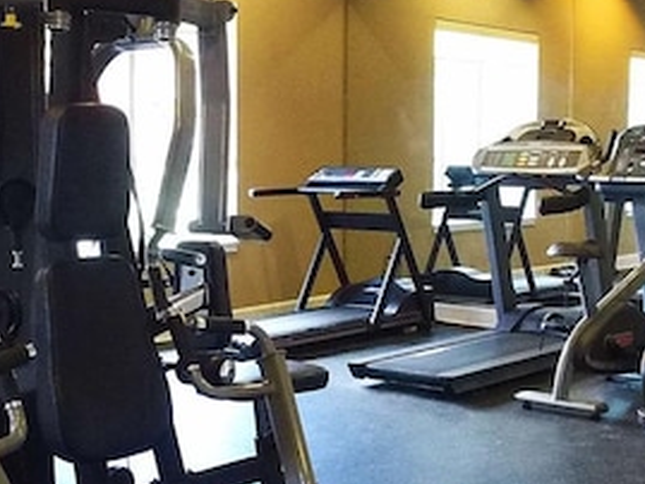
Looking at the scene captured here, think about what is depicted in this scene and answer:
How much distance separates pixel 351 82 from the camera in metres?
8.56

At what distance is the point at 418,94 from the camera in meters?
8.54

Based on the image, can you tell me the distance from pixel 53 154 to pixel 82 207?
13 cm

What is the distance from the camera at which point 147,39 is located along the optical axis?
9.24 feet

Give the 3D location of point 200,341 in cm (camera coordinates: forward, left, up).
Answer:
(281, 30, -25)

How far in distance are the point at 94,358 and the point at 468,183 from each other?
5737 mm

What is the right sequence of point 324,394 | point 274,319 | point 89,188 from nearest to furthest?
point 89,188
point 324,394
point 274,319

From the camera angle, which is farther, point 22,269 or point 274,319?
point 274,319

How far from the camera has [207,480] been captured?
11.7 feet

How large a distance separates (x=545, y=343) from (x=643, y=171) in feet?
4.41

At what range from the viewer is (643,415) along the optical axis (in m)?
5.17

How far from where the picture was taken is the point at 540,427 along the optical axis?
5.27 m

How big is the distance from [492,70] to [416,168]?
94 cm

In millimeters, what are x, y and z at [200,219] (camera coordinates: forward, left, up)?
(2824, 306, 58)

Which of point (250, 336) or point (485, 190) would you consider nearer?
point (250, 336)

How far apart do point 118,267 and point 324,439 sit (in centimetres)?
269

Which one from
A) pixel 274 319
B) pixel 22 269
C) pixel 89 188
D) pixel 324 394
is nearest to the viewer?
pixel 89 188

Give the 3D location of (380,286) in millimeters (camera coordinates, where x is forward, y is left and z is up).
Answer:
(7801, -400, -305)

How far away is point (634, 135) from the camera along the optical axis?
5.86 metres

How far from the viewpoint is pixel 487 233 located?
6.87 meters

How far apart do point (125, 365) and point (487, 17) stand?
6187 mm

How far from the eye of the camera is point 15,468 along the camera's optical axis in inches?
122

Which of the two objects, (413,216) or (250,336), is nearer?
(250,336)
